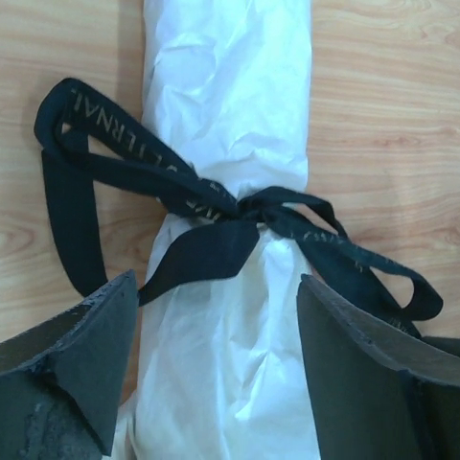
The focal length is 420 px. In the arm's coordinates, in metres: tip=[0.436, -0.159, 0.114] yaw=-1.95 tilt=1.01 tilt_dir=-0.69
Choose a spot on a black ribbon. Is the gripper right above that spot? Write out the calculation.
Black ribbon: at (206, 254)
Where the gripper would land: (178, 276)
Gap right in the picture: about 0.012 m
Gap up in the picture: about 0.009 m
Picture right, in the arm's axes = (cos(yaw), sin(yaw)) = (cos(-1.95), sin(-1.95)) = (-0.370, -0.929)
Picture up, in the arm's axes = (-sin(yaw), cos(yaw)) = (0.929, -0.370)
Move = gap right * picture right + gap up * picture up = 0.012 * (-0.370, -0.929) + 0.009 * (0.929, -0.370) = (0.004, -0.014) m
Goal = tip + move = (0.436, -0.159) + (0.004, -0.014) = (0.440, -0.173) m
Length of the move = sqrt(0.004^2 + (-0.014)^2) = 0.015 m
Lined up (within 0.02 m)? 0.015 < 0.02, so yes
